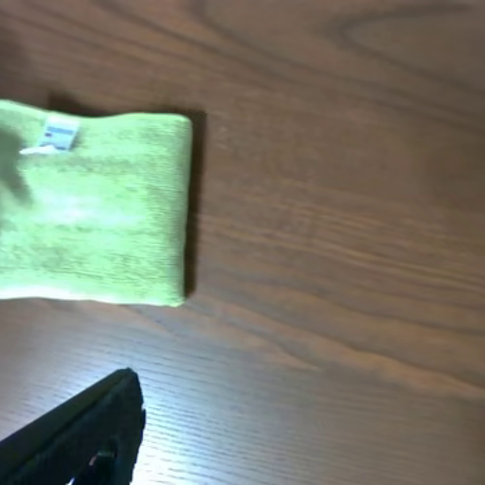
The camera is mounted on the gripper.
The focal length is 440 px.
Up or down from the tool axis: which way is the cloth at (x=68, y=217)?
Down
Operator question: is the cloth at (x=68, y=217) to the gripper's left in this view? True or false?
True
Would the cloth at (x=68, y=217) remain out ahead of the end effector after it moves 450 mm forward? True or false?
False
